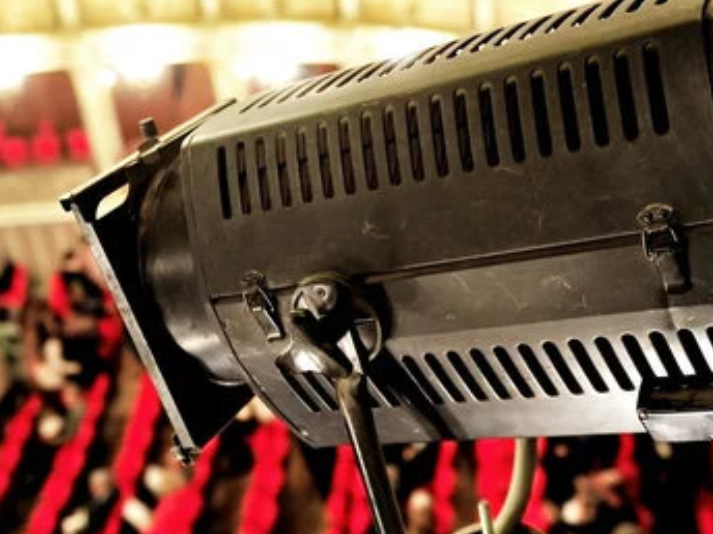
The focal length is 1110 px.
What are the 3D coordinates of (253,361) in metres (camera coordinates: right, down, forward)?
(-0.14, 0.13, 1.56)

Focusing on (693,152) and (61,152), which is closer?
(693,152)

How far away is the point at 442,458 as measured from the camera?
7.75m

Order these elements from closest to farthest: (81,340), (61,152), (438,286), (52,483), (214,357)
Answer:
(438,286) → (214,357) → (52,483) → (81,340) → (61,152)

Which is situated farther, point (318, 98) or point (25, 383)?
point (25, 383)

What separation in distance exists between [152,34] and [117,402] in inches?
161

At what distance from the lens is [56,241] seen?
13.3m

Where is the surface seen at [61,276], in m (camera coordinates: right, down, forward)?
(-3.19, 0.10, 12.12)

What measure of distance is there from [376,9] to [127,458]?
5035mm

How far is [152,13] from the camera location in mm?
12328

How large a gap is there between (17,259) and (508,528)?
41.9 ft

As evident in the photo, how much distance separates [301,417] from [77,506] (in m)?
7.38

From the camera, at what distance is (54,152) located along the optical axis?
13113 millimetres

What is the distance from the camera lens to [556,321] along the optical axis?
1317 millimetres

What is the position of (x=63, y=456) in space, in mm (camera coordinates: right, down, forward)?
(-2413, 1559, 9268)

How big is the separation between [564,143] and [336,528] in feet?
20.3

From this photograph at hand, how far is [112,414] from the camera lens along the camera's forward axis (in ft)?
34.9

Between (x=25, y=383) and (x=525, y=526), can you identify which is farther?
(x=25, y=383)

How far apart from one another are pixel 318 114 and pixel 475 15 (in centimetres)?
891

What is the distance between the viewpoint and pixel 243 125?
1.55 metres

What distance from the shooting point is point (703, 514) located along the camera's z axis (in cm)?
663

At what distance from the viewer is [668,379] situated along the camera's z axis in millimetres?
1303

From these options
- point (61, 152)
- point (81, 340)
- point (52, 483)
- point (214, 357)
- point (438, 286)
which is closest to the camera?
point (438, 286)
